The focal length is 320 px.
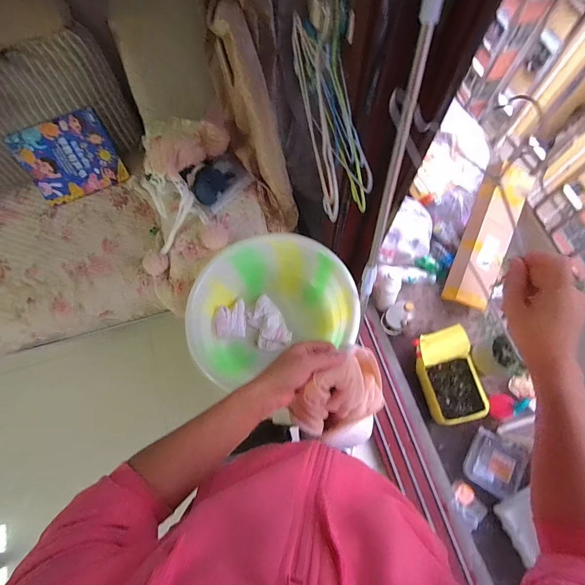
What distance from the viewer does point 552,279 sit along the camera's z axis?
0.300 meters

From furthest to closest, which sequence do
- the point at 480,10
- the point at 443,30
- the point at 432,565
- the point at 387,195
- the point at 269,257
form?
the point at 269,257
the point at 387,195
the point at 443,30
the point at 480,10
the point at 432,565

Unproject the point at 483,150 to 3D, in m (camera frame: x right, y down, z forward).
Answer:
(0.911, -0.680, 1.527)

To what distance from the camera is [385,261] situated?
1.443 meters

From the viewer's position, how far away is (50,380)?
147.4 cm

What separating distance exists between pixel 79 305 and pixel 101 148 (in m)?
0.566

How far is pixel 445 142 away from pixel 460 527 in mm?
1589

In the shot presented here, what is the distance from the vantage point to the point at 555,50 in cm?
116.7

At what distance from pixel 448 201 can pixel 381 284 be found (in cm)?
53.3

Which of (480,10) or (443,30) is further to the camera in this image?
(443,30)

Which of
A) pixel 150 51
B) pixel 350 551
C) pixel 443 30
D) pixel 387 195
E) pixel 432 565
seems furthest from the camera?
pixel 150 51

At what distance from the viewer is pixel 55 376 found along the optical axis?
1.475 m

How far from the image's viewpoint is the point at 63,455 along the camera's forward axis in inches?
62.57

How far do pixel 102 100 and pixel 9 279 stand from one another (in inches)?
27.22

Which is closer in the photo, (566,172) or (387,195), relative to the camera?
(387,195)

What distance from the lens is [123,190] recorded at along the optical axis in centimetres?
115.8

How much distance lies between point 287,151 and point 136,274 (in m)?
0.810

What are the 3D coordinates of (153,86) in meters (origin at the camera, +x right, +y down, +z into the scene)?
(-0.512, -0.757, 1.174)

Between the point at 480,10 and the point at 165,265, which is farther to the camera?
the point at 165,265

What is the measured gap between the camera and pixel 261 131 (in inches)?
35.87

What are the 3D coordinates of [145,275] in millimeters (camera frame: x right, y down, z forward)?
(-477, -56, 1036)

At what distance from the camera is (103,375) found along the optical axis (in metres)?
1.582

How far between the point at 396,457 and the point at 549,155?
1.365 metres
